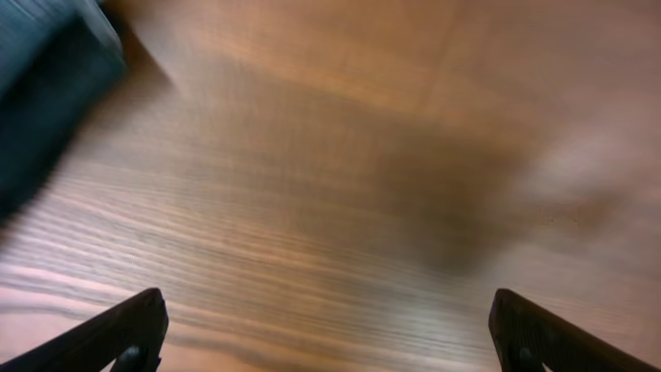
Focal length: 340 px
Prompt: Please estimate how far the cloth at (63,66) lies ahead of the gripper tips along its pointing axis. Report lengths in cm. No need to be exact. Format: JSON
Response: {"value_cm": 14}

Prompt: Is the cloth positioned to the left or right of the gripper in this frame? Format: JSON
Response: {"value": "left"}

